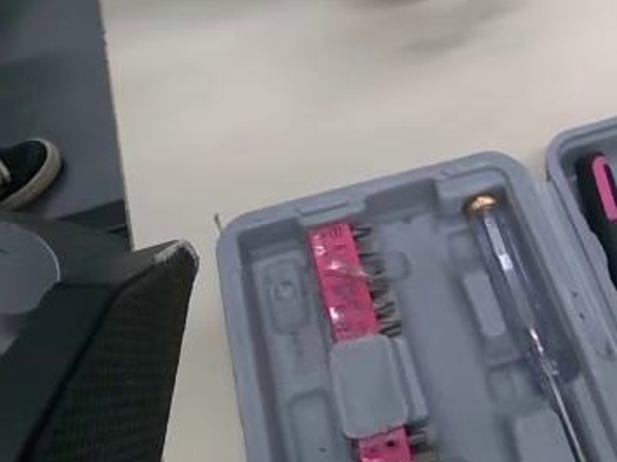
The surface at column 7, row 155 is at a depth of 126.5 cm.
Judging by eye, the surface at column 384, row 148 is 28.0 cm from the camera.
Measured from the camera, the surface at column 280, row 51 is 31.5 cm away.
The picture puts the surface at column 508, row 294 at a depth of 23.4 cm.
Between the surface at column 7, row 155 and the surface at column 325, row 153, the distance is 112.5 cm.
